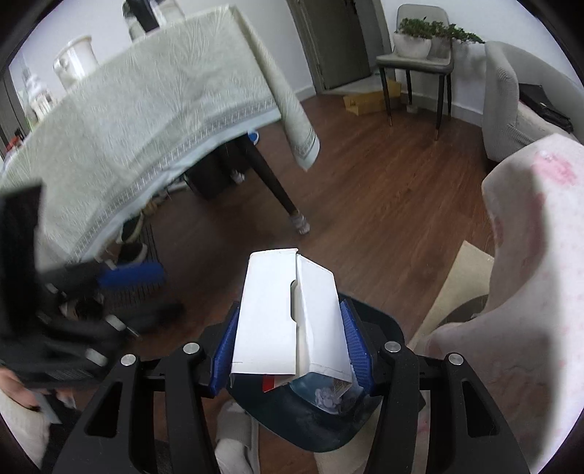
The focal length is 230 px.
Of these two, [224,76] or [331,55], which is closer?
[224,76]

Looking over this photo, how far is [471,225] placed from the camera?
1.948ft

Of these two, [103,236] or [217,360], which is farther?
[103,236]

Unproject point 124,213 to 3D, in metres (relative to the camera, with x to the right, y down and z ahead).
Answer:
(-0.314, -0.060, 0.335)

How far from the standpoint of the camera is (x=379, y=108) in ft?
4.07

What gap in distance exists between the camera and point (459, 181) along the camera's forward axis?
2.346 ft

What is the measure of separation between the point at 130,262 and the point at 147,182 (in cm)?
88.8

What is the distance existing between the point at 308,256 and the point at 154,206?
1113 millimetres

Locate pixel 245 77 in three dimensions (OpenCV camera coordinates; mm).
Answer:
(-84, -310, 320)

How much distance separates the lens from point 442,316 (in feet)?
1.56

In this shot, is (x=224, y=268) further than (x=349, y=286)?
Yes

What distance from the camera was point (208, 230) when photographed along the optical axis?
956mm

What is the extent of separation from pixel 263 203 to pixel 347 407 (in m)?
0.82

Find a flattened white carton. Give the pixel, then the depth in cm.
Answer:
(281,321), 9.5 cm

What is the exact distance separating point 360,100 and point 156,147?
4.698 ft

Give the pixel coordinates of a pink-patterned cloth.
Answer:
[540, 255]

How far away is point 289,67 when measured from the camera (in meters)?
1.53

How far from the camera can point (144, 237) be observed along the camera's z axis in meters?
1.11

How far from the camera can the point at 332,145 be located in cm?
110.0
